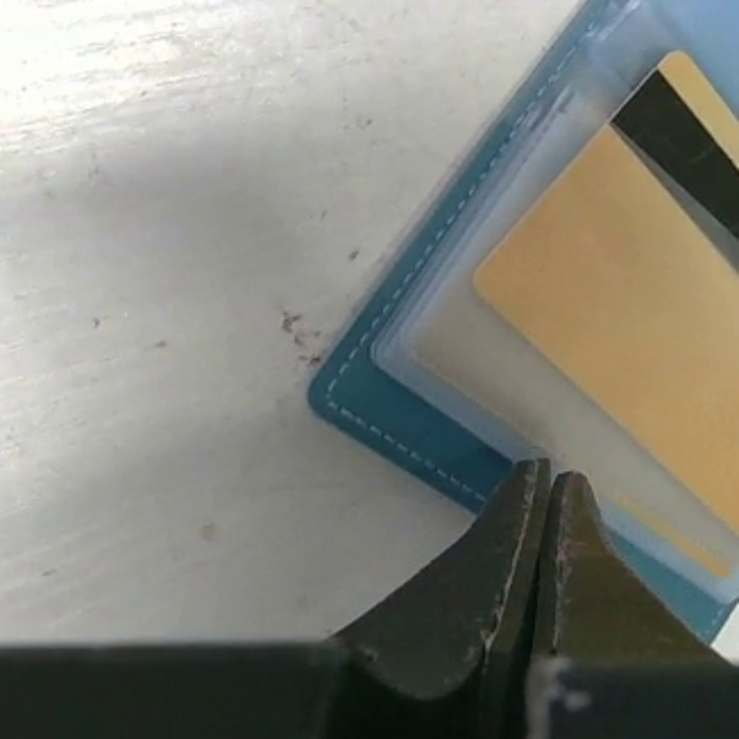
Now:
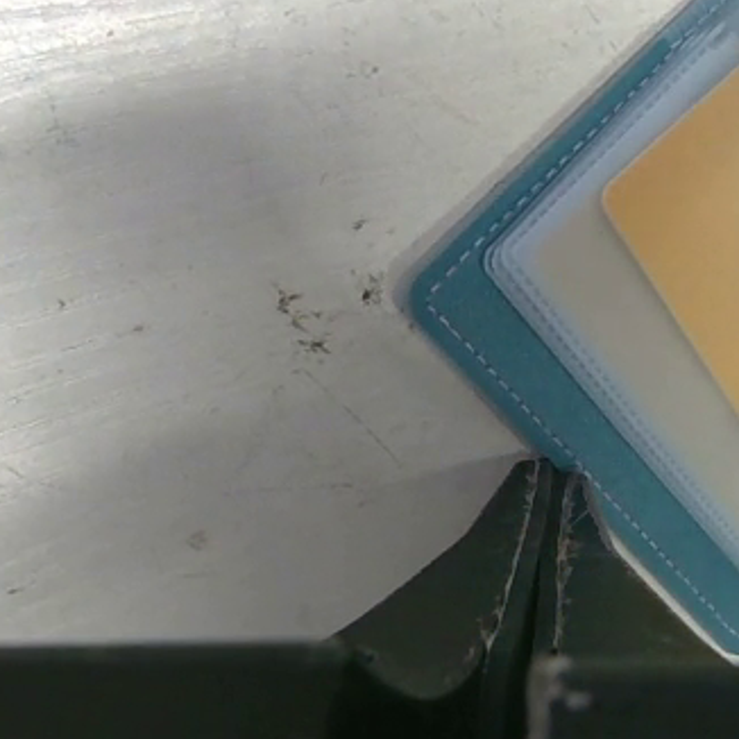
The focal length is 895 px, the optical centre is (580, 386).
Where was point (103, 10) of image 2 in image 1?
[137, 74]
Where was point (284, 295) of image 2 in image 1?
[288, 316]
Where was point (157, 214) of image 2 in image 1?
[179, 246]
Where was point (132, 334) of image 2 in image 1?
[156, 349]
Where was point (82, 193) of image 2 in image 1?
[116, 228]
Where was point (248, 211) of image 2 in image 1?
[257, 244]
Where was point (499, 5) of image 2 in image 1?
[478, 66]
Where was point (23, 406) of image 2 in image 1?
[61, 411]
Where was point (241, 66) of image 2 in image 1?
[253, 120]
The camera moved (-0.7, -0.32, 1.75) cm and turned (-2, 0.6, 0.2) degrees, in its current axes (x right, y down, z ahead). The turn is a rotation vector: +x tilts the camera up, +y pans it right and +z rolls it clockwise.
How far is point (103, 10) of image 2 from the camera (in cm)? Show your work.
Same point in image 1: (137, 74)
Lens distortion: too large to triangulate
Depth ≈ 10.7 cm
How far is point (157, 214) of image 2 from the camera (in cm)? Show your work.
Same point in image 1: (179, 246)
Lens distortion: small
Without the rotation = (179, 246) rotated by (2, -0.6, -0.2) degrees = (165, 214)
Parallax in x = 165 - 157 = 8 px, too small to triangulate
Depth ≈ 11.6 cm
